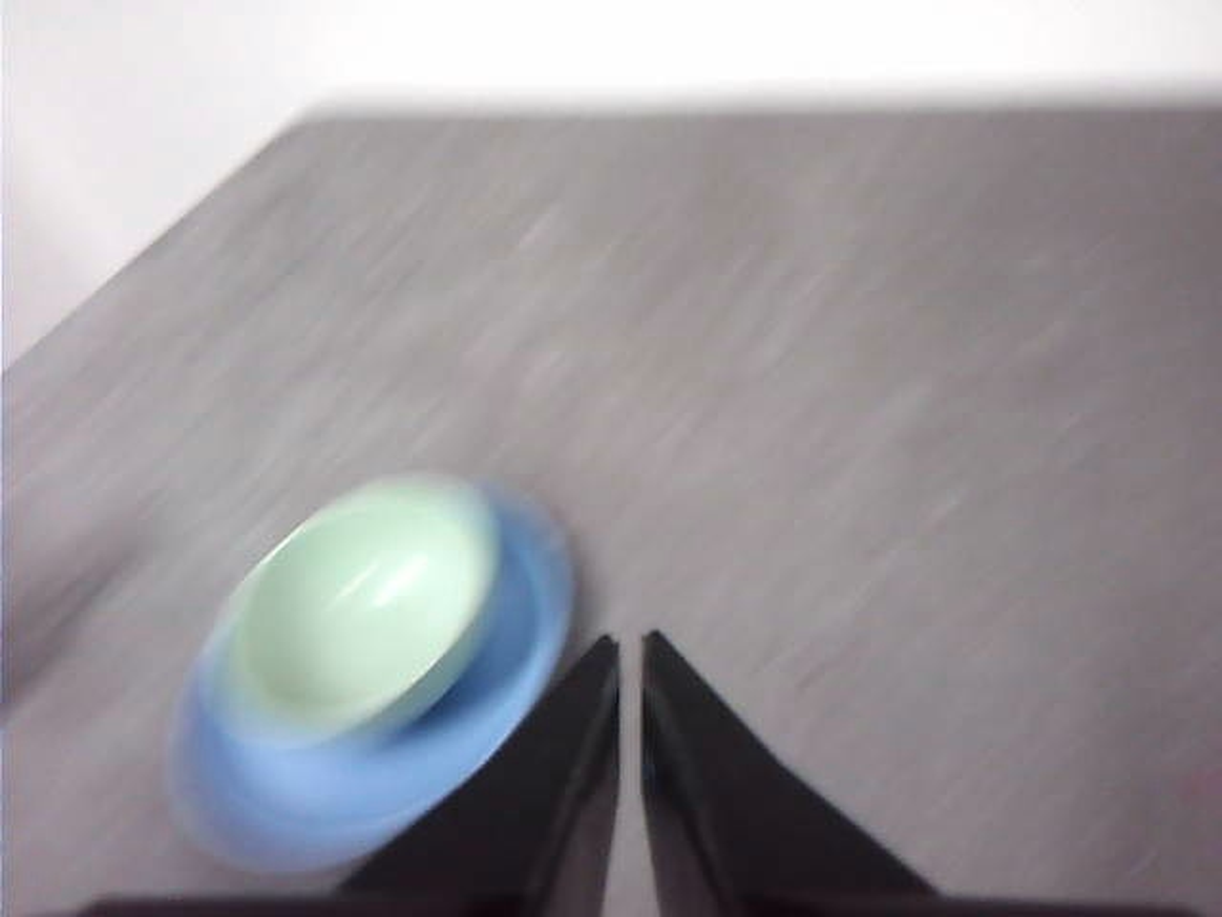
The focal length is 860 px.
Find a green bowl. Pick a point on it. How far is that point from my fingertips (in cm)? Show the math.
Where the fingertips would meet: at (633, 662), depth ≈ 12.3 cm
Green bowl: at (358, 619), depth ≈ 47.6 cm
Forward = object depth − fingertip depth = 47.6 − 12.3 = 35.3 cm
Right of the fingertips ≈ -14.9 cm
Down from the fingertips ≈ 6.1 cm
Straight-line distance = √(forward² + right² + down²) = √(35.3² + (-14.9)² + 6.1²) = 38.8 cm
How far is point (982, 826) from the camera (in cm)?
35.2
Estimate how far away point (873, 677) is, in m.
0.404
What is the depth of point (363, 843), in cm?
38.8
